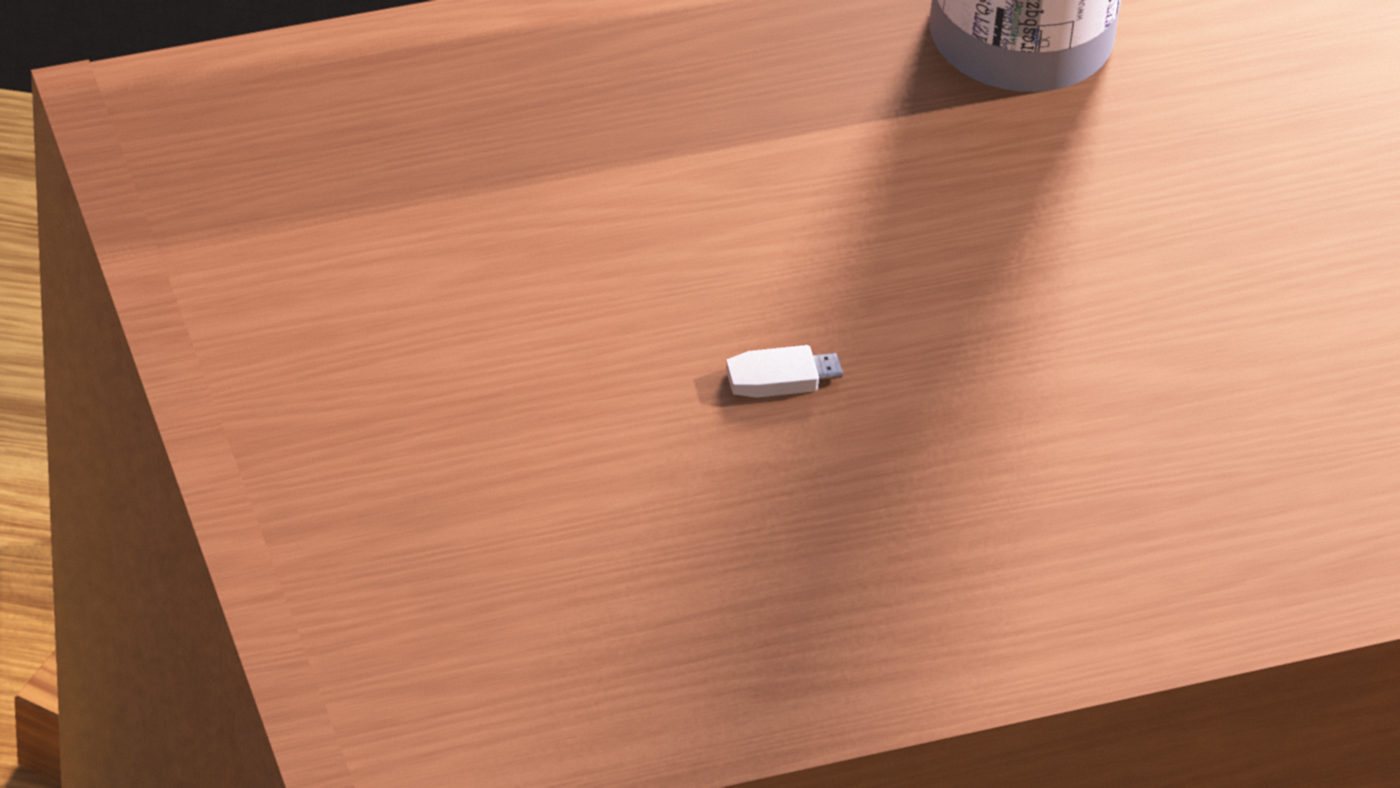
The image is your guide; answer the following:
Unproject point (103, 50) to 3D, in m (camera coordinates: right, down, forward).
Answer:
(-0.246, -0.142, 2.318)

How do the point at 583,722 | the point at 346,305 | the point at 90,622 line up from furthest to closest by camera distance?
1. the point at 90,622
2. the point at 346,305
3. the point at 583,722

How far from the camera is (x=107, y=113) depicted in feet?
4.984

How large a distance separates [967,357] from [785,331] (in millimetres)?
48

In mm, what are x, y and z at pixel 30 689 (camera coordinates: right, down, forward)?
(-229, 101, 1919)

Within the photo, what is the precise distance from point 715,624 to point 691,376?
0.282 ft

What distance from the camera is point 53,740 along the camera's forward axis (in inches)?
75.67

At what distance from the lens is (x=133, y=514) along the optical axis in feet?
4.943

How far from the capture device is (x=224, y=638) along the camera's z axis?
4.608ft

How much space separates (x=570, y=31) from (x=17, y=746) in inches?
19.11

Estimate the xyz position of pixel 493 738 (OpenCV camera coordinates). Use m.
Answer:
(-0.051, 0.084, 1.375)

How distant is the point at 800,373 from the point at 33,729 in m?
0.543

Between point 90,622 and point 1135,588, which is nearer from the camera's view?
point 1135,588

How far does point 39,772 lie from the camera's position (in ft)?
6.362

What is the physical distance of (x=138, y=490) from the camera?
149.1cm

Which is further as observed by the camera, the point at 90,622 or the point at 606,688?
the point at 90,622

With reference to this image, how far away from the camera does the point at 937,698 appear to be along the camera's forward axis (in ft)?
4.567

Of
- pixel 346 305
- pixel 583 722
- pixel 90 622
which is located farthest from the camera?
pixel 90 622

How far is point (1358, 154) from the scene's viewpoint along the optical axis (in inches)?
60.47

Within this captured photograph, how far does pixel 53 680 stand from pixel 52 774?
3.6 cm

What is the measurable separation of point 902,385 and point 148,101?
0.737 ft

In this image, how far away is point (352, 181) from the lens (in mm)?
1507

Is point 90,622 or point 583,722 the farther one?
point 90,622
